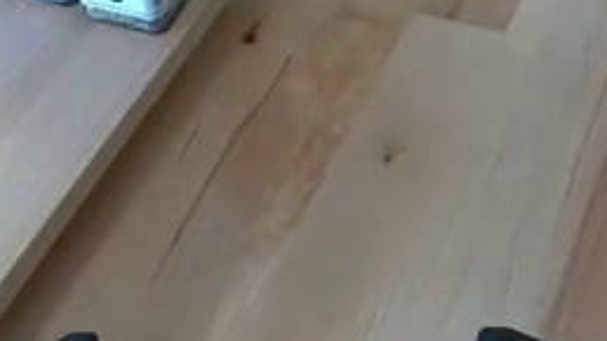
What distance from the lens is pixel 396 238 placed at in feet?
1.018

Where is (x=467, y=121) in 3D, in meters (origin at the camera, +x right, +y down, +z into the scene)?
(0.069, -0.021, 0.344)

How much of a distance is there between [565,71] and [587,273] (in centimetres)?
10.3

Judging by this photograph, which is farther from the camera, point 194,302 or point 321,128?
point 321,128

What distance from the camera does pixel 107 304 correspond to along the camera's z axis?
30.0 centimetres

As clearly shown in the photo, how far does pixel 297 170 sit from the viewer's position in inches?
13.18

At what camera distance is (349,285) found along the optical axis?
29.9 cm

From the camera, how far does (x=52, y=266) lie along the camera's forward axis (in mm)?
312

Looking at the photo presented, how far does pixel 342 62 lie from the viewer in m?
0.372

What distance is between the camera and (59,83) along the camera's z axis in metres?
0.317

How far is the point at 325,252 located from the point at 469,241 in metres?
0.056

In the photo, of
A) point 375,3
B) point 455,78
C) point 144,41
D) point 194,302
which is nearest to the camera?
point 194,302

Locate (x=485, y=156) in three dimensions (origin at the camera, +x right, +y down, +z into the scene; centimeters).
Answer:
(7.5, -0.5, 33.2)

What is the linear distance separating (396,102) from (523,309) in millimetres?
112

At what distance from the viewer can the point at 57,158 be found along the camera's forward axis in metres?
0.292

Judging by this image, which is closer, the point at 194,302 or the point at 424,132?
the point at 194,302

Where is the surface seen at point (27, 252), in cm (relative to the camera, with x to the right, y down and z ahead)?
(-10.2, 3.0, 26.9)

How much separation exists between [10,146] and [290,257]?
0.122 meters

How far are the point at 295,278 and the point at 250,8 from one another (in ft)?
0.531

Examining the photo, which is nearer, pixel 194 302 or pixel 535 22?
pixel 194 302

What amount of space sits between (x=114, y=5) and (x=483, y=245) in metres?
0.180

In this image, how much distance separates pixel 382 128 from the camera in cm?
34.6

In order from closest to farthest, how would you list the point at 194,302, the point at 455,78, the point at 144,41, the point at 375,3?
the point at 194,302, the point at 144,41, the point at 455,78, the point at 375,3
